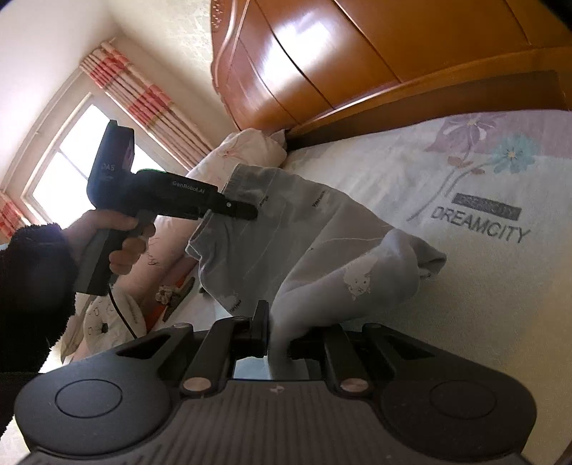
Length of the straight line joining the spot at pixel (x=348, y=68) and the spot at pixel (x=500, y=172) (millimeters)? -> Around 373mm.
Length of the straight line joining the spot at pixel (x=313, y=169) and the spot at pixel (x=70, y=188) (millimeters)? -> Around 2878mm.
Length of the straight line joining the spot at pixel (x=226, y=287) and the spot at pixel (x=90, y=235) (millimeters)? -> Around 152mm.
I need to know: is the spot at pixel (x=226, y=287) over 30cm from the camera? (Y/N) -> N
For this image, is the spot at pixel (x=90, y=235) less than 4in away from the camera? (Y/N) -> N
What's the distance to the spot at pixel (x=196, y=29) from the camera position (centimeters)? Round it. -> The spot at pixel (x=196, y=29) sits about 102cm away.
